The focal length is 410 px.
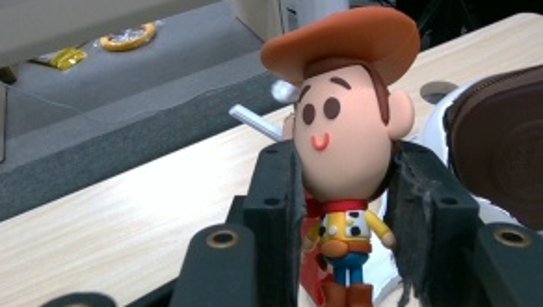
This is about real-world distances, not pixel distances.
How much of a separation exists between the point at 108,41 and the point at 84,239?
78.62 inches

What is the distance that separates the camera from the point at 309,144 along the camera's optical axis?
98 mm

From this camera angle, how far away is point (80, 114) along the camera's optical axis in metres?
1.73

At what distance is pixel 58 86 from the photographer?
75.72 inches

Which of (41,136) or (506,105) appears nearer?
(506,105)

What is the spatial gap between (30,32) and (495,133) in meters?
1.47

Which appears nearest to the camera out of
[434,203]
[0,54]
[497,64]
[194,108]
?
[434,203]

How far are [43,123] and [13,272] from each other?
1.53 metres

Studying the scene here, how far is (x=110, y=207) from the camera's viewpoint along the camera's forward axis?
1.323 ft

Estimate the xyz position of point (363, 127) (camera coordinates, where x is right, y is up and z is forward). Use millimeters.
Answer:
(22, 6, 93)

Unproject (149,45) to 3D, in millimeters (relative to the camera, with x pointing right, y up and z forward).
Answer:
(-616, 553, 2126)

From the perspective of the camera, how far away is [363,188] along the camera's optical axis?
0.10 m

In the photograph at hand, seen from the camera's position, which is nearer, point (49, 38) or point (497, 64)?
point (497, 64)

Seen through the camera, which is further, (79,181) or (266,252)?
(79,181)

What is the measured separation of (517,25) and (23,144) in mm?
1690

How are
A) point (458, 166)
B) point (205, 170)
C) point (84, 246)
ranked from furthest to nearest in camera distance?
point (205, 170) → point (84, 246) → point (458, 166)

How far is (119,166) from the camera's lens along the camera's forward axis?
4.766 ft

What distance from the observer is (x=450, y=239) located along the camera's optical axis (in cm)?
7.3

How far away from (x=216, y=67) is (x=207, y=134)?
0.48 meters

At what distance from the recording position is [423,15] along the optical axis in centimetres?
141.5

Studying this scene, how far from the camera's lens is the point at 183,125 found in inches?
62.32

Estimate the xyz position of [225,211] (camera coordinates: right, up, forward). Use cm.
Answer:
(-4.0, -5.2, 37.6)

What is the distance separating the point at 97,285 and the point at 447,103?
0.997 ft
